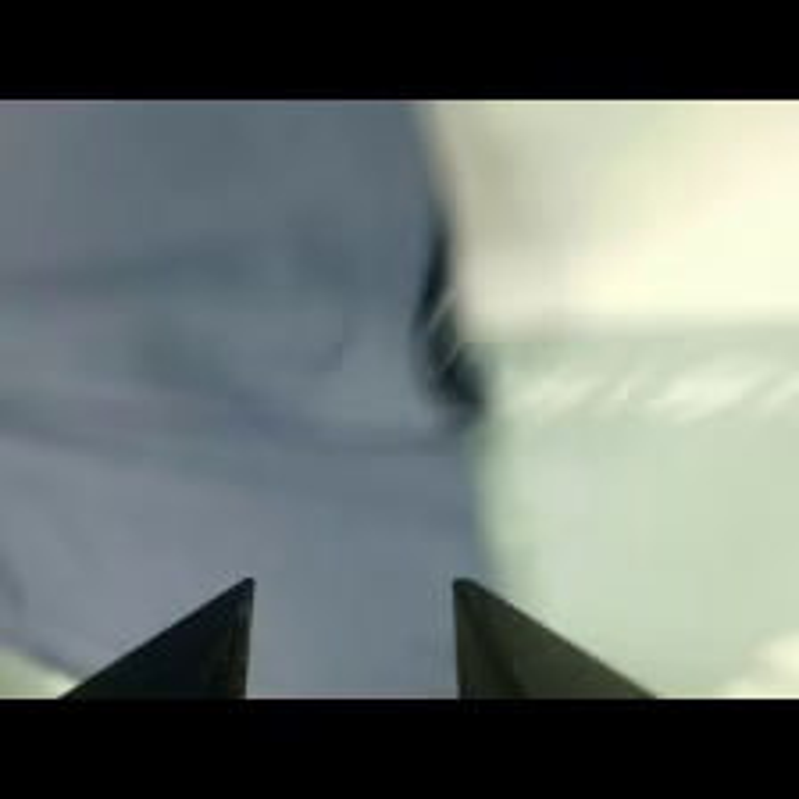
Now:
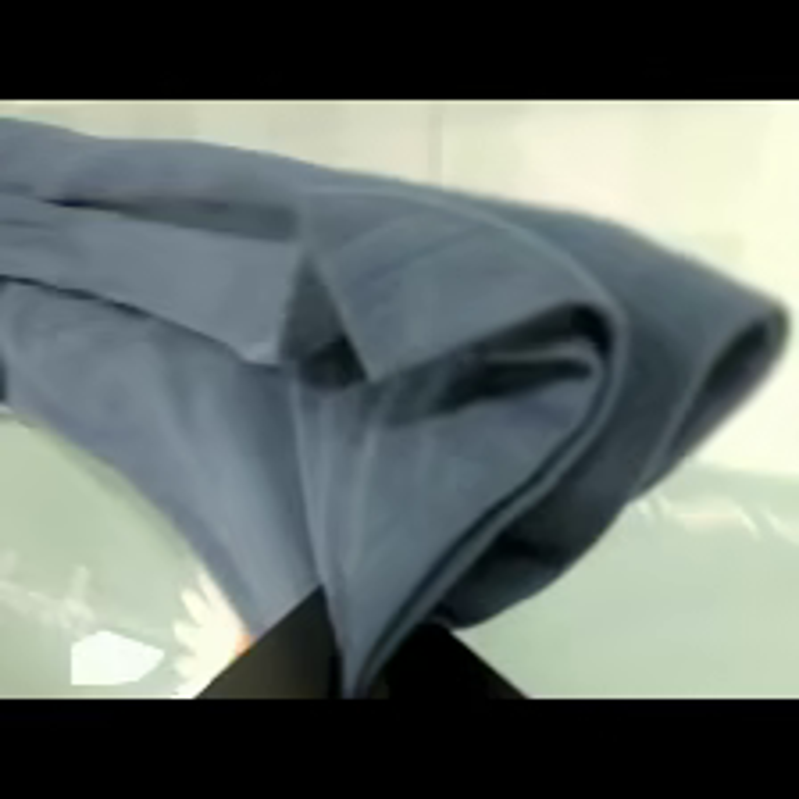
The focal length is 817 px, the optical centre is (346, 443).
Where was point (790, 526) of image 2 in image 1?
[542, 391]
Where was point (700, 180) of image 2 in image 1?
out of view
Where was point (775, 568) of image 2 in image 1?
[543, 443]
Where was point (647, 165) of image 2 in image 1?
out of view
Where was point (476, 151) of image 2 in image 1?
out of view
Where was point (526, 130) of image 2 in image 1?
out of view
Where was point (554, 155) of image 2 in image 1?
out of view
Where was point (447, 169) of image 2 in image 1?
out of view
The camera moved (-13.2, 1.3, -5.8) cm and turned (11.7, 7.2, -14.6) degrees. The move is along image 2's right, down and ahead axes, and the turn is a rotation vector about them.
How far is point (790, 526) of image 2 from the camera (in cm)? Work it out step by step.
Match in image 1: (542, 391)
Lens distortion: small
With the camera's turn undone = (542, 391) rotated by (-11.7, -7.2, 14.6) degrees = (424, 594)
Parallax in x = 424 - 790 = -366 px
Pixels from centre = 424 - 346 = 78 px
Depth = (focal length × move right - pixels from centre × move ahead) / parallax = (817 × (-13.2) - 78 × (-5.8)) / (-366) = (-10784.4 - (-452.4)) / (-366) = -10332 / (-366) = 28.2 cm
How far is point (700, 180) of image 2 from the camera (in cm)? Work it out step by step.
Match in image 1: out of view, so can't triangulate
Estimated depth ≈ 27.2 cm
